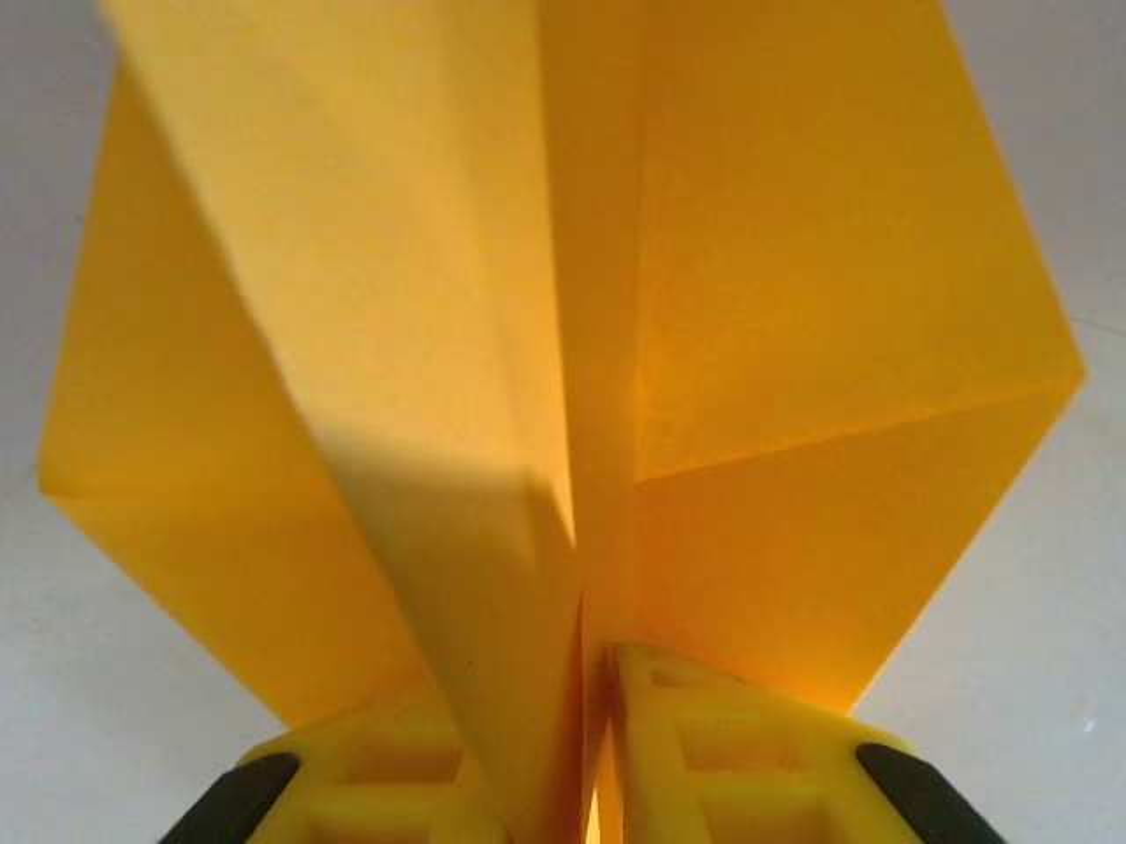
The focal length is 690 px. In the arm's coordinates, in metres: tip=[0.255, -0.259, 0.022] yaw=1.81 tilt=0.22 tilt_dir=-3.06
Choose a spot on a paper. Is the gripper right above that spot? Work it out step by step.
Paper: at (739, 317)
Going straight down, the gripper lands at: (573, 649)
Offset right in the picture: about 0.022 m
Offset up in the picture: about 0.048 m
Picture right, in the arm's axes = (cos(yaw), sin(yaw)) = (cos(1.81), sin(1.81)) = (-0.237, 0.972)
Picture up, in the arm's axes = (-sin(yaw), cos(yaw)) = (-0.972, -0.237)
Move = offset right * picture right + offset up * picture up = 0.022 * (-0.237, 0.972) + 0.048 * (-0.972, -0.237) = (-0.052, 0.010) m
New position = tip + move = (0.255, -0.259) + (-0.052, 0.010) = (0.203, -0.249) m
Length of the move = sqrt((-0.052)^2 + 0.010^2) = 0.053 m
Lined up (within 0.02 m)? 0.053 >= 0.02, so no
